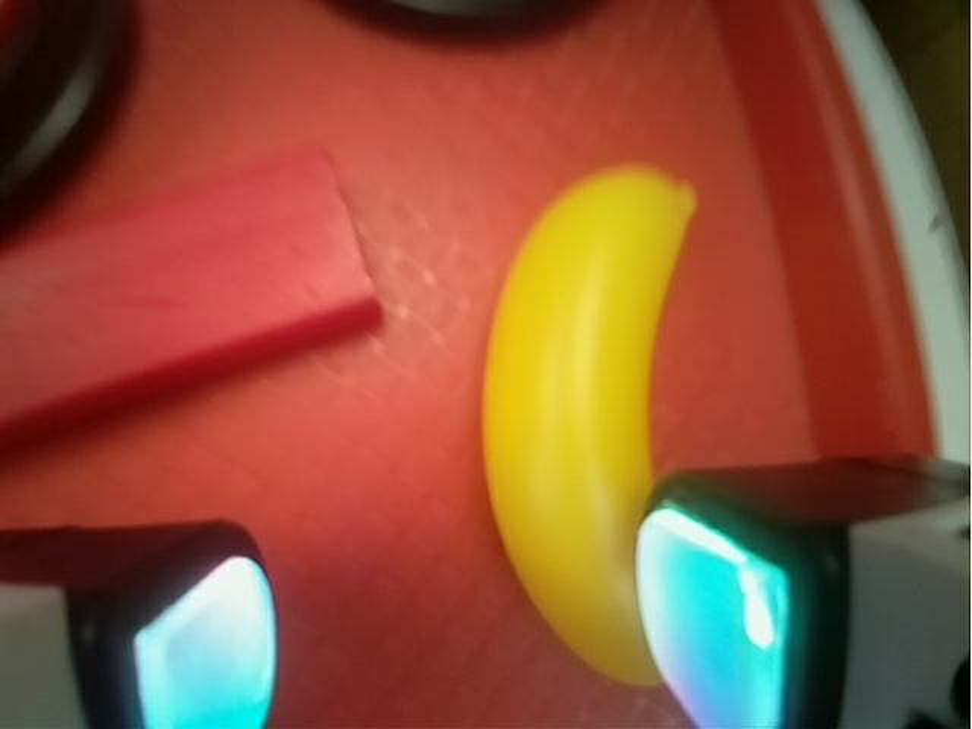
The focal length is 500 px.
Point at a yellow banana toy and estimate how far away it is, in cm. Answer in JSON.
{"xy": [571, 345], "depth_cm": 8.1}
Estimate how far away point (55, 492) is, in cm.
8.7
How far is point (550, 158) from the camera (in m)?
0.11
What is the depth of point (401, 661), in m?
0.09
